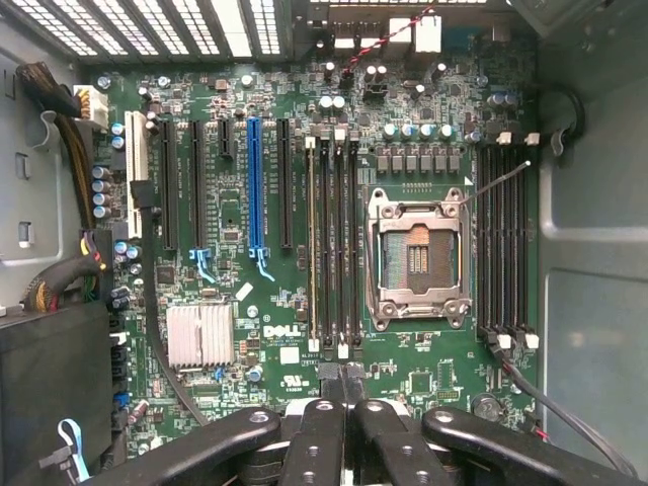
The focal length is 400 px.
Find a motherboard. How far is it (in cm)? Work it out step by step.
Location: (322, 237)
Endpoints: (116, 259), (535, 228)
Apparent size = sqrt((535 - 116)^2 + (259 - 228)^2) = 420 px
Real size: about 30.0 cm
Depth = focal length * real size / apparent size = 400 * 30.0 / 420 = 28.6 cm
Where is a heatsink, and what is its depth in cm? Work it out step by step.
Location: (198, 329)
Endpoints: (167, 337), (232, 334)
Apparent size = sqrt((232 - 167)^2 + (337 - 334)^2) = 65 px
Real size: about 4.5 cm
Depth = focal length * real size / apparent size = 400 * 4.5 / 65 = 27.7 cm
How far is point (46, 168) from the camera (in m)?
0.241
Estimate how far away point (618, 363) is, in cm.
22.4
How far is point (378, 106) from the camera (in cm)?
28.6
